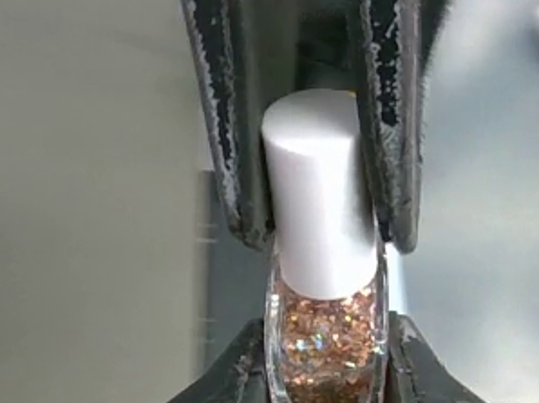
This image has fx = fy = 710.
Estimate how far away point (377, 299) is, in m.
0.119
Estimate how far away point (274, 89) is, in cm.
10.5
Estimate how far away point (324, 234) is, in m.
0.109
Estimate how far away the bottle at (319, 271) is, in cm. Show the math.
Actual size ~ 1.9 cm
Opposite edges: (271, 272), (383, 271)
Size in pixels = sqrt((383 - 271)**2 + (272 - 271)**2) = 112 px
Depth = focal length * actual size / size in pixels = 710 * 1.9 / 112 = 12.0 cm
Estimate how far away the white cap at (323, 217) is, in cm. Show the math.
Actual size ~ 3.4 cm
Opposite edges: (308, 90), (333, 298)
Size in pixels = sqrt((333 - 308)**2 + (298 - 90)**2) = 209 px
Depth = focal length * actual size / size in pixels = 710 * 3.4 / 209 = 11.6 cm
